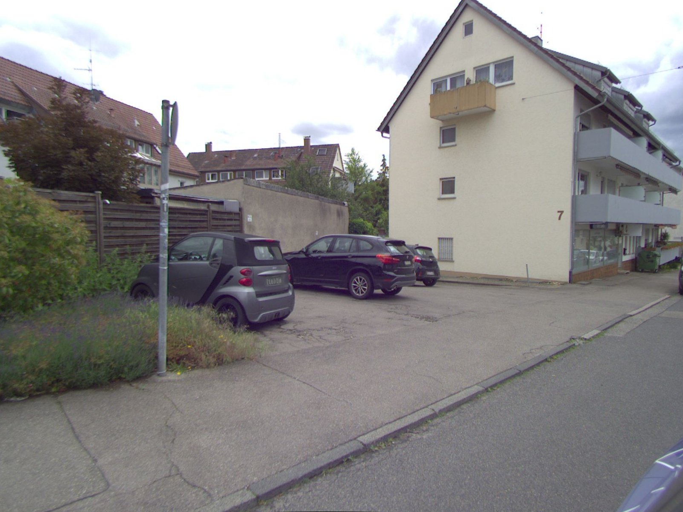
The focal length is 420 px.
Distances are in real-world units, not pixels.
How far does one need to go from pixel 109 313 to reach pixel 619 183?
28.0m

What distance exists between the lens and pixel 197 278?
21.9 ft

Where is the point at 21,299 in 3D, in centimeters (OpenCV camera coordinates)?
(-373, 49, 484)

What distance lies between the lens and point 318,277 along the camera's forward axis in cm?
1151

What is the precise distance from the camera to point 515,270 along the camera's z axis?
20.9m

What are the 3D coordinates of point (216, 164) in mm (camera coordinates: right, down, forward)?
(-14913, -10508, 49847)

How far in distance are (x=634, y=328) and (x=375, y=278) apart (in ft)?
17.7

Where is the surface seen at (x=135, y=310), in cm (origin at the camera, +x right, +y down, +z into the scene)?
(-235, 60, 477)

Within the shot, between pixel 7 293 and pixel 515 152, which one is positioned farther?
pixel 515 152

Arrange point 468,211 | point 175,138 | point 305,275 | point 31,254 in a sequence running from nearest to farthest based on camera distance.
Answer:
point 175,138
point 31,254
point 305,275
point 468,211

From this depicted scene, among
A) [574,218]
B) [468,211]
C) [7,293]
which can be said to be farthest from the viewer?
[468,211]

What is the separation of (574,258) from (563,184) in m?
3.22

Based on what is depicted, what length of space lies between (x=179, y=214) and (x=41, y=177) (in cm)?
310

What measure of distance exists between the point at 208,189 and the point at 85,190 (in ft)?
17.8

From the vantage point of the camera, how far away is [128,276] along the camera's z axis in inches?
318

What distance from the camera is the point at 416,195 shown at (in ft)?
80.4

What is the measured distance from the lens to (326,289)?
39.7ft

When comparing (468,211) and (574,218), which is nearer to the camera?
(574,218)

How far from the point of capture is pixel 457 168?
2268 cm

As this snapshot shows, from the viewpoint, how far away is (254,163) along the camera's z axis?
48.2 metres

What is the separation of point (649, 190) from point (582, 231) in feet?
46.0

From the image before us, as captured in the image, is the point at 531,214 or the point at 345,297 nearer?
the point at 345,297

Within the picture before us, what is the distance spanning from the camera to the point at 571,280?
757 inches
